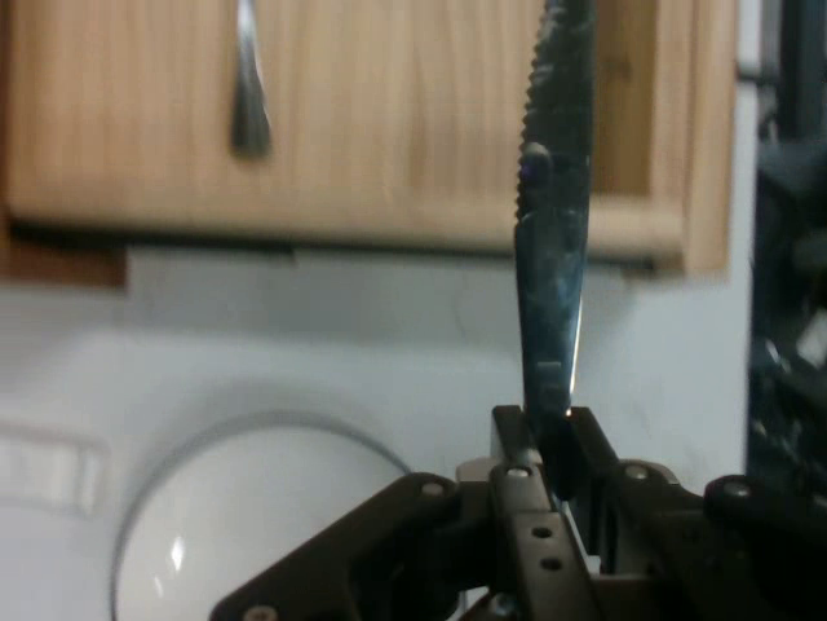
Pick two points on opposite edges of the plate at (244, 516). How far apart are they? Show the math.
Real size ≈ 14.1 cm
Edge pixels: (110, 592), (341, 422)
Size in the image = √((341 - 110)² + (592 - 422)²) = 287 px
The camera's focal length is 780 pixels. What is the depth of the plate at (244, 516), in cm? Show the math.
Depth = focal length × real size / size in the image = 780 × 14.1 / 287 = 38.3 cm
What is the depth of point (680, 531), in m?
0.113
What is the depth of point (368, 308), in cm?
41.1
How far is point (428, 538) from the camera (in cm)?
12.8
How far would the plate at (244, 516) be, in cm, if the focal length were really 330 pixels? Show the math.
Depth = focal length × real size / size in the image = 330 × 14.1 / 287 = 16.2 cm
